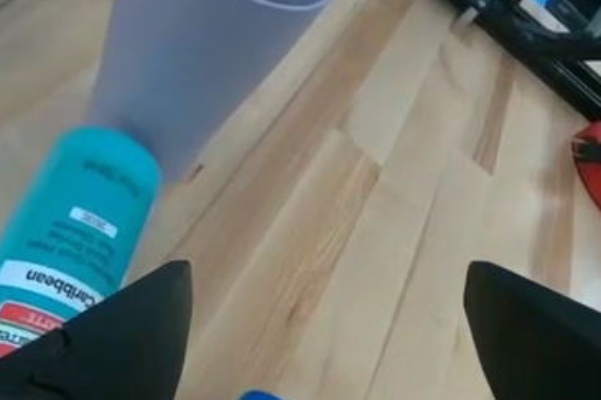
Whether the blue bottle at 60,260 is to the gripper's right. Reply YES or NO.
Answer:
NO.
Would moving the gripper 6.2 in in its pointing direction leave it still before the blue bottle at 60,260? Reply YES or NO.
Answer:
NO.
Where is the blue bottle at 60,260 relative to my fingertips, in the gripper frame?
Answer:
Left 3.5 in / down 1.2 in / forward 2.5 in.
